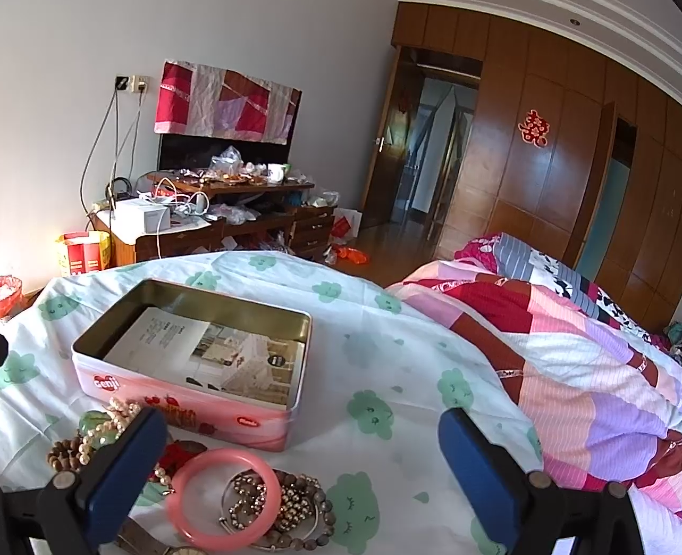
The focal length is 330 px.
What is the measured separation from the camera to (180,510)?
152 millimetres

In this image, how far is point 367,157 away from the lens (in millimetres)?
3164

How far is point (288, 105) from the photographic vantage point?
5.915ft

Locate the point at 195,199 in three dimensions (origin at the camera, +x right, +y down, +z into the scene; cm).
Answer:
(-61.5, -35.0, 128.2)

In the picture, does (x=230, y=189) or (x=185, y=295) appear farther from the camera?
(x=230, y=189)

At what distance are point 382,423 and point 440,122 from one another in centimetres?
499.0

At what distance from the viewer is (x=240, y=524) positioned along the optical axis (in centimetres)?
15.9

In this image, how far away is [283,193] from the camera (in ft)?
6.161

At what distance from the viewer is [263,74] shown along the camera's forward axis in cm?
168.3

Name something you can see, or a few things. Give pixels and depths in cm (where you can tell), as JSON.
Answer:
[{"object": "pearl necklace", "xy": [118, 417]}, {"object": "patchwork quilt", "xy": [575, 369], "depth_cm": 53.3}, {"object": "open pink tin", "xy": [182, 406], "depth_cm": 20.8}, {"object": "pink bangle", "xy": [227, 497]}]

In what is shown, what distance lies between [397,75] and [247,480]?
3521mm

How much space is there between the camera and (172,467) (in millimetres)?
175

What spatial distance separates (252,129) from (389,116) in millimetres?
1915

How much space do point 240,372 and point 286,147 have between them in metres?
1.925

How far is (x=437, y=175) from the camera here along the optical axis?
15.456 feet

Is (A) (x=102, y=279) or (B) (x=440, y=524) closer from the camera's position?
(B) (x=440, y=524)

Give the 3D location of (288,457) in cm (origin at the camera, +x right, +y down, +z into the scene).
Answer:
(-3.9, 14.0, 22.5)

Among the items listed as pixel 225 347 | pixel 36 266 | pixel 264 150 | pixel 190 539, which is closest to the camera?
pixel 190 539
